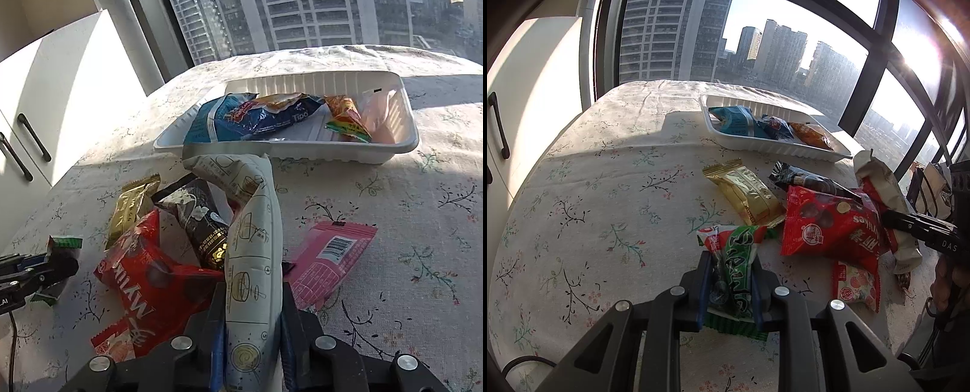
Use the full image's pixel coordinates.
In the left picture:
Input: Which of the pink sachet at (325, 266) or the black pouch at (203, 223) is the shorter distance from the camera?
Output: The pink sachet
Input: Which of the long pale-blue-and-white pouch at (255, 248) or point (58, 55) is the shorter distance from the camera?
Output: The long pale-blue-and-white pouch at (255, 248)
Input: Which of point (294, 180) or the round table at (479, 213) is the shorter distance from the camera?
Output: The round table at (479, 213)
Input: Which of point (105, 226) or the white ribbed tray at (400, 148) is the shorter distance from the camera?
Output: The white ribbed tray at (400, 148)
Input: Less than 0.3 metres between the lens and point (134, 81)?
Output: No
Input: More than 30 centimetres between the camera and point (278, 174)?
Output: No
